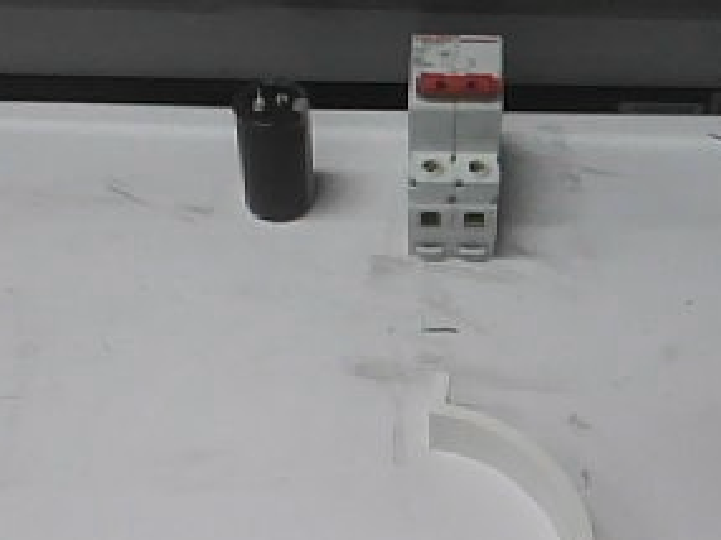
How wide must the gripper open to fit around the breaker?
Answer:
35 mm
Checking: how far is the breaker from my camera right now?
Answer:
468 mm
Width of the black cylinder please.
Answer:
28 mm
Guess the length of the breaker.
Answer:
84 mm
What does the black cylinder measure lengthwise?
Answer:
56 mm
